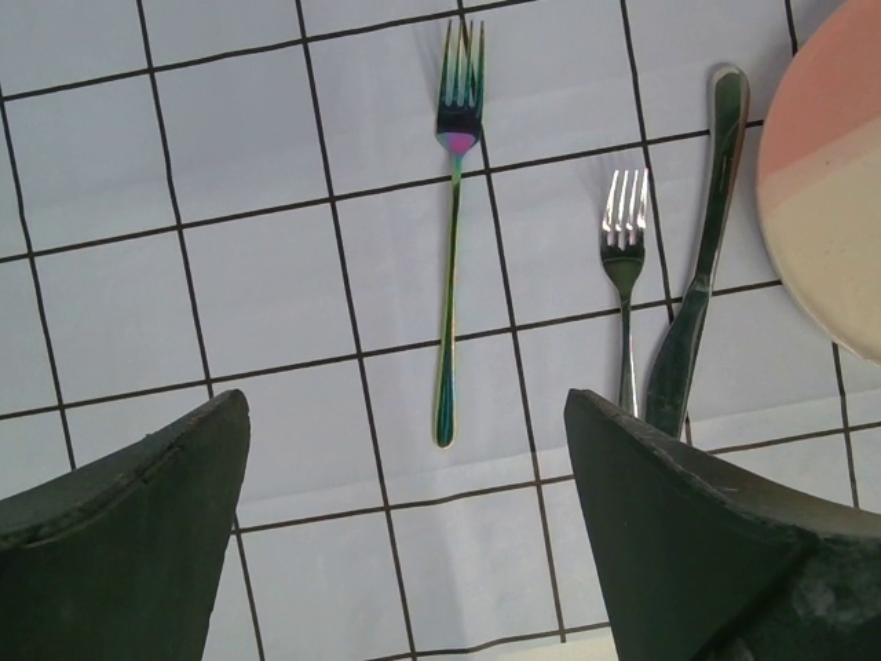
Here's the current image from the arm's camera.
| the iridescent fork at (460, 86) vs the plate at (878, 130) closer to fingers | the iridescent fork |
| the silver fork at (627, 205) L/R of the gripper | right |
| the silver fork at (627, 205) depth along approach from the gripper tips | 0.162 m |
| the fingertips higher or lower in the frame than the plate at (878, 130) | lower |
